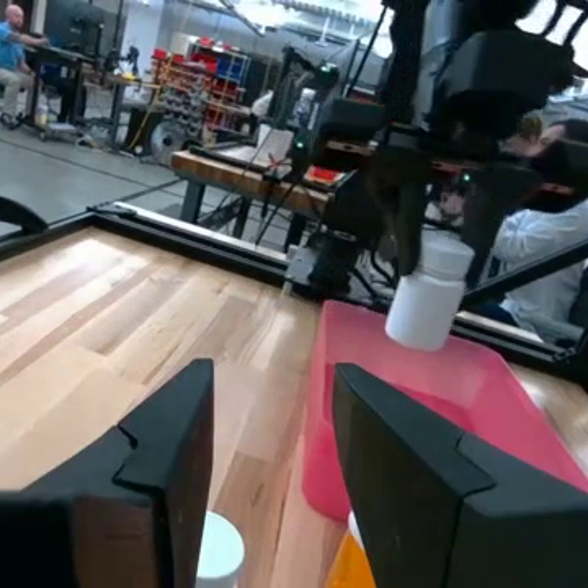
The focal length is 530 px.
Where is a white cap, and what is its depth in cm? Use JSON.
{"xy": [448, 255], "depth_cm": 32.5}
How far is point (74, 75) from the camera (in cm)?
469.3
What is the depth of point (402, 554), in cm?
7.4
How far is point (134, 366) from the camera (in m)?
0.470
